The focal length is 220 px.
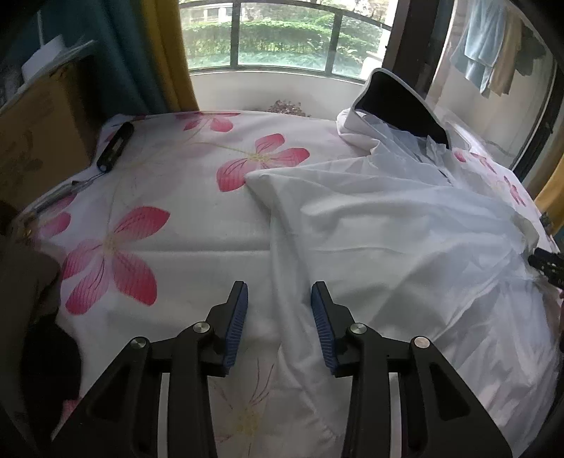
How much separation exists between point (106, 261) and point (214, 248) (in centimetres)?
9.1

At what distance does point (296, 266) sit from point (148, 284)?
10.2 cm

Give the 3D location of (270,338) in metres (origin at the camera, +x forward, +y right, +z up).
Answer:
(0.116, -0.004, -0.062)

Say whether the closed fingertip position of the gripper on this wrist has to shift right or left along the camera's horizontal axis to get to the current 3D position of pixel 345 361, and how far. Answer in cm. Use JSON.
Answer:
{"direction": "right", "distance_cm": 2.5}

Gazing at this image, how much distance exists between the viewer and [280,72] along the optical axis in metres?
1.288

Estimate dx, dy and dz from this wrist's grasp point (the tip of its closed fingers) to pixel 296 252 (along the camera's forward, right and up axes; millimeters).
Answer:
(16, 12, 20)

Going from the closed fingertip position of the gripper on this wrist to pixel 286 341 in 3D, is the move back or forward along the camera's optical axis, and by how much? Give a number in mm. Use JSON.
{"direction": "back", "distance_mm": 20}

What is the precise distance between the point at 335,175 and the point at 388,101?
0.230 meters

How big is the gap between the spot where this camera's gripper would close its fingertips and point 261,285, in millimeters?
12

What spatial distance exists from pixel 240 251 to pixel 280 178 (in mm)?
69

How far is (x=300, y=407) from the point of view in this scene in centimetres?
8.8

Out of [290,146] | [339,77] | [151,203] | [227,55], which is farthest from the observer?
[339,77]

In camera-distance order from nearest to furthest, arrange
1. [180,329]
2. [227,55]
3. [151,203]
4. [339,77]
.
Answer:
[180,329] → [151,203] → [227,55] → [339,77]

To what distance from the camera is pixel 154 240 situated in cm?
14.8

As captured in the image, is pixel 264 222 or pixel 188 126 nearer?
pixel 264 222

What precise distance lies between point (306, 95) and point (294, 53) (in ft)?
1.209

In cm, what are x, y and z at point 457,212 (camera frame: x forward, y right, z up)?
(19.1, 21.0, 2.2)

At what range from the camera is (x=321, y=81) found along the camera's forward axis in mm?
1354

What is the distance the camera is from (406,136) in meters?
0.304

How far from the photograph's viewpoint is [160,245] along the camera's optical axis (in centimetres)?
14.6

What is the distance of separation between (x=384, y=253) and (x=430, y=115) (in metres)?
0.290

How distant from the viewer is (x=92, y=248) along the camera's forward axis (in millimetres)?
132

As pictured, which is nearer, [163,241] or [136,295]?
[136,295]

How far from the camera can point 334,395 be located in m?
0.091

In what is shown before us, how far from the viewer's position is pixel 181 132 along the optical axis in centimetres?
24.1

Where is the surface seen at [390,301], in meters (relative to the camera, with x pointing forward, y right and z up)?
(0.121, 0.071, -0.045)
